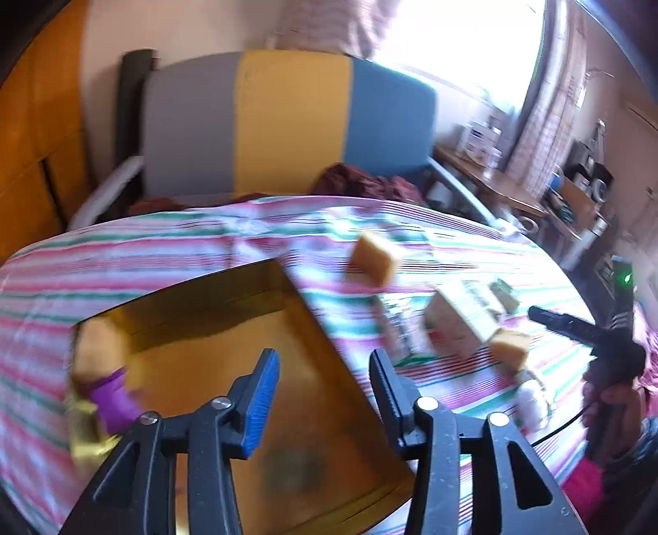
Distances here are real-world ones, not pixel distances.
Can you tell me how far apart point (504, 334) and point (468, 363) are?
78mm

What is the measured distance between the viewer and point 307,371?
255mm

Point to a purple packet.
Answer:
(113, 399)

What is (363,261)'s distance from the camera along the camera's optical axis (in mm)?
361

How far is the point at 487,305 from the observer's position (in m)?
0.318

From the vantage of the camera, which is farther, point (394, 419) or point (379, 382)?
point (379, 382)

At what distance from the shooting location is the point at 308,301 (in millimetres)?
251

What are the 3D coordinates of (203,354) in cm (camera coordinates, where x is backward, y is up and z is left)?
(-24.9, -7.2, 13.1)

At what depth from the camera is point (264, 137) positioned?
2.403ft

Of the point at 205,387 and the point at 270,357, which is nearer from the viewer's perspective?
the point at 270,357

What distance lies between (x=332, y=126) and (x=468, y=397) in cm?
86.2

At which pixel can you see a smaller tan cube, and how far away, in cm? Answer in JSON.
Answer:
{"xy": [510, 350], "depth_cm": 27.5}

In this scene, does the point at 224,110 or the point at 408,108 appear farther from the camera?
the point at 408,108

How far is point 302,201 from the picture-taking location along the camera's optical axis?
0.493 m

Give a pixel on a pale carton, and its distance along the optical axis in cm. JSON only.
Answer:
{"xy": [462, 325], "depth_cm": 28.0}

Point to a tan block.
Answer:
(96, 350)

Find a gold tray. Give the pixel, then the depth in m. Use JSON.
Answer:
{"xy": [263, 329], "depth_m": 0.280}

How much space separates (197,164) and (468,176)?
3.514ft

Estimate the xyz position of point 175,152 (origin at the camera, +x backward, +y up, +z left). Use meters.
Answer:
(-0.692, 0.483, 0.523)

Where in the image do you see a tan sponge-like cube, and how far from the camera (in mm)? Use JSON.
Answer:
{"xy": [372, 257], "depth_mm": 348}

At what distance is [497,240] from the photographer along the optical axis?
21.94 inches

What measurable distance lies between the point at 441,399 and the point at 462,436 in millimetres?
228

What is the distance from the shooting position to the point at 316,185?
627 millimetres
